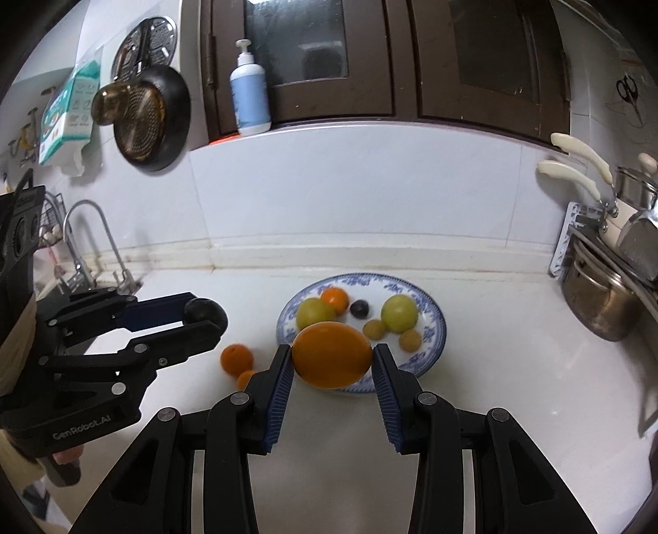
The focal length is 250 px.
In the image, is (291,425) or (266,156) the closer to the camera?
(291,425)

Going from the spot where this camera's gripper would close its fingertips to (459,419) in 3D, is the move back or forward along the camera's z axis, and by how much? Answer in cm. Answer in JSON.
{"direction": "back", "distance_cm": 6.5}

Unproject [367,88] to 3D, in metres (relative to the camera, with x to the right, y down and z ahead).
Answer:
(0.057, -0.328, 0.334)

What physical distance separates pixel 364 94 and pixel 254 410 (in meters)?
0.456

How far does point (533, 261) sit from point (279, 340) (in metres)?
0.477

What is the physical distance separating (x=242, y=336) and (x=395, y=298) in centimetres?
21.0

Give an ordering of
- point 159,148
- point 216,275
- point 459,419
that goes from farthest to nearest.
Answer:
point 216,275
point 159,148
point 459,419

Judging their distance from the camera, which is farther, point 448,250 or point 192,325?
point 448,250

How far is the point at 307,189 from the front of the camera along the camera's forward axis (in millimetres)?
392

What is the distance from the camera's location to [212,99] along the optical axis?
0.356m

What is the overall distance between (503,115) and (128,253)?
912 mm

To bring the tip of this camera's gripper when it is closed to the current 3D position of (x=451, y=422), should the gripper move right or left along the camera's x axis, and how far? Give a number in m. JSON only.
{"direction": "right", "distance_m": 0.033}

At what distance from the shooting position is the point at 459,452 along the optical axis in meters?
0.048

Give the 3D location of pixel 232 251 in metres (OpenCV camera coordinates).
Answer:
(-0.196, -0.061, 0.463)

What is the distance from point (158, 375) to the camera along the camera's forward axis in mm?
265

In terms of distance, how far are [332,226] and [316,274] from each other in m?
0.088

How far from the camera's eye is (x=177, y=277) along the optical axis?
474 millimetres

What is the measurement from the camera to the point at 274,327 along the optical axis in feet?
1.109

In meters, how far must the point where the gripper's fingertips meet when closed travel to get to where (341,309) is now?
0.206

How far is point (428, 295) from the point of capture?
1.140 feet

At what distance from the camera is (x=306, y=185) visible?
1.274 feet

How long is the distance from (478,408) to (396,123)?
40.2 centimetres

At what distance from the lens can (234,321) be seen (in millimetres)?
351

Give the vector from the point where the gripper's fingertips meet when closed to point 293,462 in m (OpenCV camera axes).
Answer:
(-0.037, 0.127, 0.056)

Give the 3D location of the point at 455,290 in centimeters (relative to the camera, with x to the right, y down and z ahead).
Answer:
(19.6, 1.3, 37.6)

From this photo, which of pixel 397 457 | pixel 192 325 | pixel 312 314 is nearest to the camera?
pixel 192 325

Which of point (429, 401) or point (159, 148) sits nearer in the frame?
point (429, 401)
